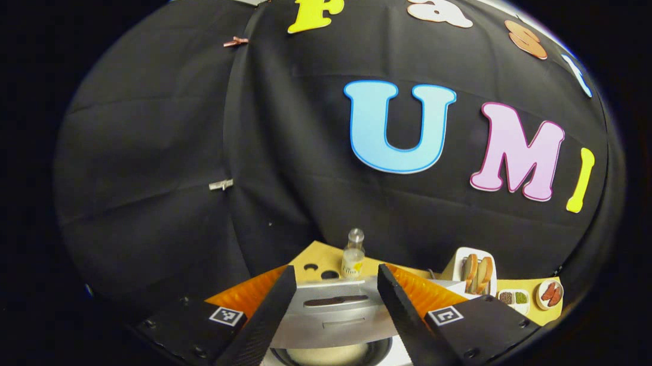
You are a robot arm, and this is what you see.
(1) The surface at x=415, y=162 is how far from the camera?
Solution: Somewhere near 49.9 cm.
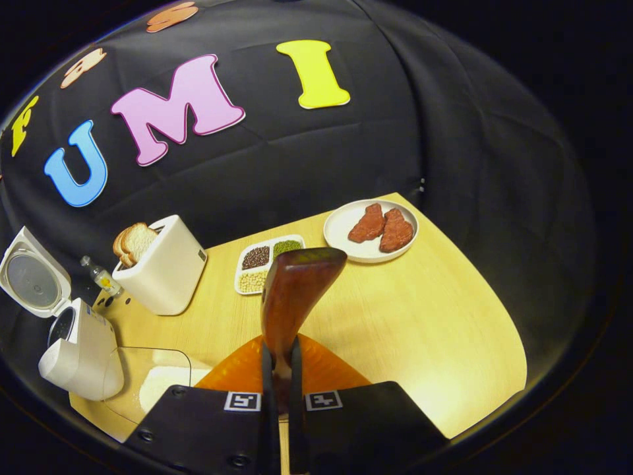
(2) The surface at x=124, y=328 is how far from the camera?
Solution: Somewhere near 33.2 cm.
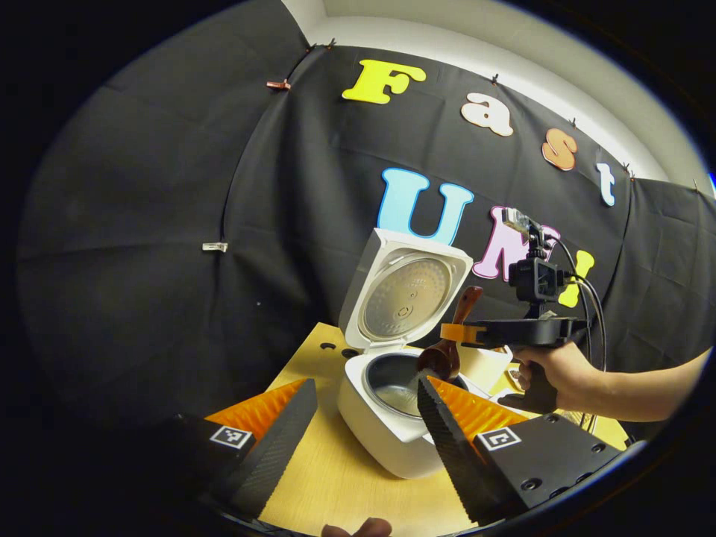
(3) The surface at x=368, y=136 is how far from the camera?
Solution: Somewhere near 71.2 cm.
